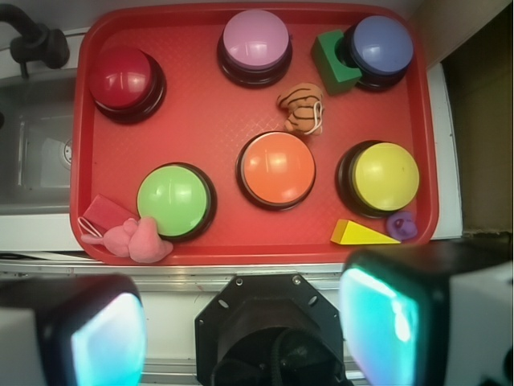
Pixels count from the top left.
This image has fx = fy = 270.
[request] Before I do anything, I need to know how wide the orange button is.
[A] 13.8 cm
[B] 42.1 cm
[C] 24.1 cm
[D] 7.9 cm
[reply] D
[request] How far does the tiger at (300, 108) sit from the small purple toy at (401, 224)?
[A] 16.9 cm
[B] 7.8 cm
[reply] A
